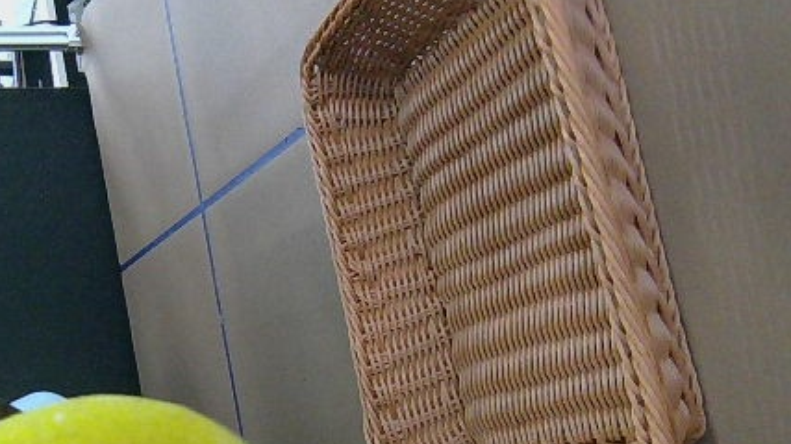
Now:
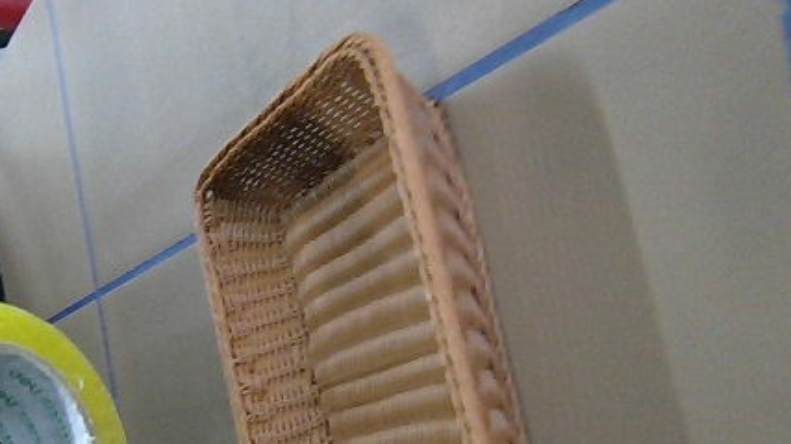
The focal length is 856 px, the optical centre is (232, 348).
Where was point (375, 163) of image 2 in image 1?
[502, 10]
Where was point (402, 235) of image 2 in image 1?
[536, 86]
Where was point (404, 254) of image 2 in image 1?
[538, 108]
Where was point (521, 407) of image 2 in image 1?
[670, 268]
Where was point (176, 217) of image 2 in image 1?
[283, 113]
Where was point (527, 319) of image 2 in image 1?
[680, 165]
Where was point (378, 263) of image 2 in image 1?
[506, 123]
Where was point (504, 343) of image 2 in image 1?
[651, 196]
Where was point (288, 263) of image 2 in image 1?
[401, 140]
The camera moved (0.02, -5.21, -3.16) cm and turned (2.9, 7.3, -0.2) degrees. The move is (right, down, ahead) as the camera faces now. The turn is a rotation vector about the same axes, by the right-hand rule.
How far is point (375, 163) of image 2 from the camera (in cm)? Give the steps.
In image 1: (502, 10)
Lens distortion: small
With the camera's turn undone = (502, 10) rotated by (-2.9, -7.3, 0.2) degrees = (383, 69)
Shift in y = 69 - 163 = -94 px
Pixels from centre = 69 - 348 = -279 px
Depth = (focal length × move down - pixels from centre × move ahead) / shift = (856 × (-5.21) - (-279) × (-3.16)) / (-94) = (-4459.76 - 881.64) / (-94) = -5341.4 / (-94) = 56.8 cm
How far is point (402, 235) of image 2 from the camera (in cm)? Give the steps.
In image 1: (536, 86)
Lens distortion: small
With the camera's turn undone = (536, 86) rotated by (-2.9, -7.3, 0.2) degrees = (415, 142)
Shift in y = 142 - 235 = -93 px
Pixels from centre = 142 - 348 = -206 px
Depth = (focal length × move down - pixels from centre × move ahead) / shift = (856 × (-5.21) - (-206) × (-3.16)) / (-93) = (-4459.76 - 650.96) / (-93) = -5110.72 / (-93) = 55.0 cm
